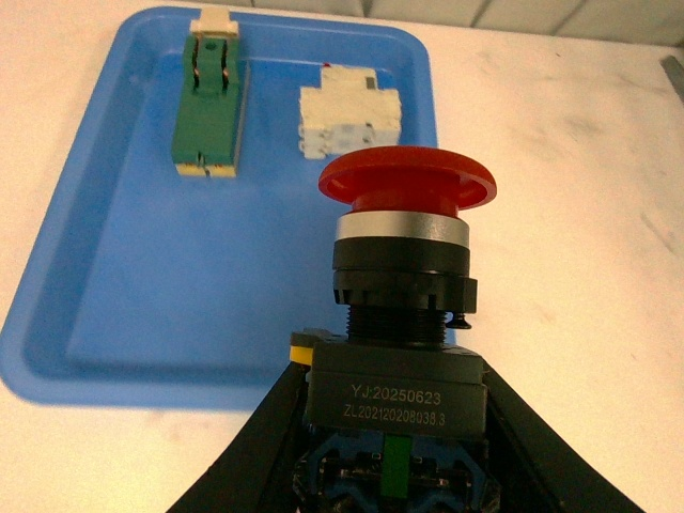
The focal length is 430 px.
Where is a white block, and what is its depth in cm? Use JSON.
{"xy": [351, 113], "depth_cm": 31.7}
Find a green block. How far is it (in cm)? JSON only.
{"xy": [210, 106], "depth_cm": 31.8}
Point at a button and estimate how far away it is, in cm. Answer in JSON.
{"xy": [405, 184], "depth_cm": 8.3}
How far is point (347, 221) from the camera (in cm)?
8.7
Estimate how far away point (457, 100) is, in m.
0.388
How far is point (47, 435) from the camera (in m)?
0.241
